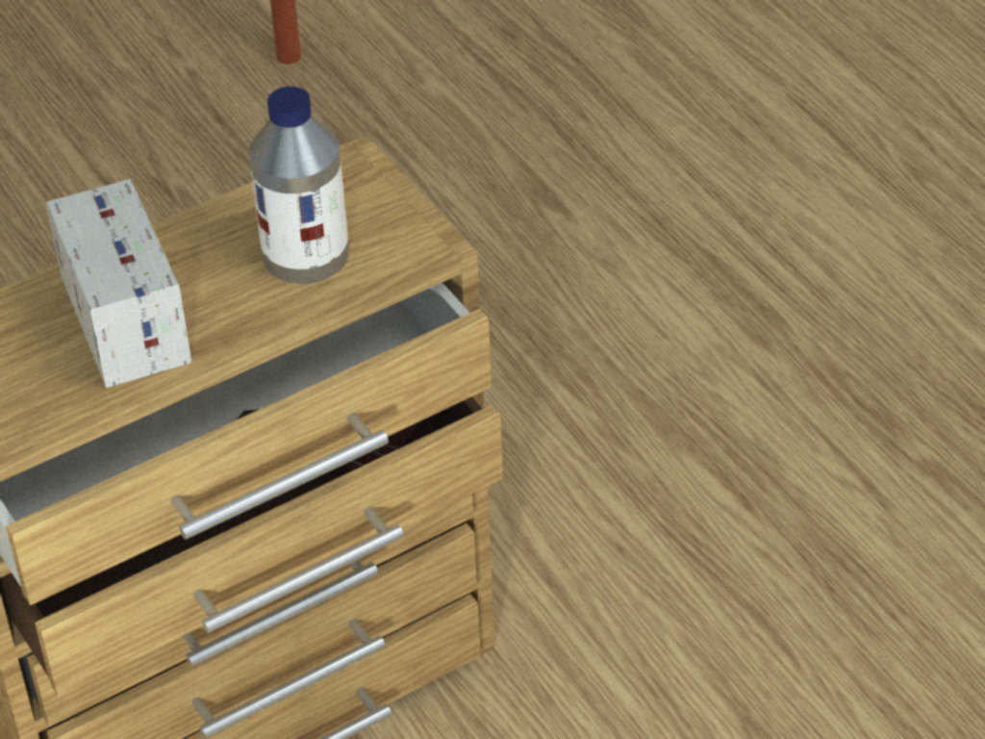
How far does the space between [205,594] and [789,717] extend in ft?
1.886

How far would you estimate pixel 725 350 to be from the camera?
7.882 feet

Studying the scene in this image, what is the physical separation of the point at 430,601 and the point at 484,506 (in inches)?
3.71

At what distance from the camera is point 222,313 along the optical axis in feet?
5.829

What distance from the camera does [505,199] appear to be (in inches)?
101.12

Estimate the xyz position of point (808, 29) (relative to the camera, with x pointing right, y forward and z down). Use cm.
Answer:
(35.7, 275.7, -38.4)

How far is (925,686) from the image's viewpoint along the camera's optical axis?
210.9 cm

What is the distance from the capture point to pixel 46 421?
170.5cm

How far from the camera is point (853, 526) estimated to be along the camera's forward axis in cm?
223.8

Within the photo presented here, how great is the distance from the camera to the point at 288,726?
2.030m

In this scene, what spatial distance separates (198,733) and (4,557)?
320 mm

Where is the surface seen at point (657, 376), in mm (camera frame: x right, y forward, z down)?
(161, 2380, 7)

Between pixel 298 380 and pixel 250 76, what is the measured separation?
3.100ft

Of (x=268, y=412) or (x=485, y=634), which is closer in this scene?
(x=268, y=412)

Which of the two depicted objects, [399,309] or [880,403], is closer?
[399,309]

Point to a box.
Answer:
(119, 283)

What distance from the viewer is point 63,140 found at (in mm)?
2657

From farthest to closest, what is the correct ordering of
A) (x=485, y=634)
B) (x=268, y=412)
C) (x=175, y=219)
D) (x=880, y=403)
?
(x=880, y=403)
(x=485, y=634)
(x=175, y=219)
(x=268, y=412)
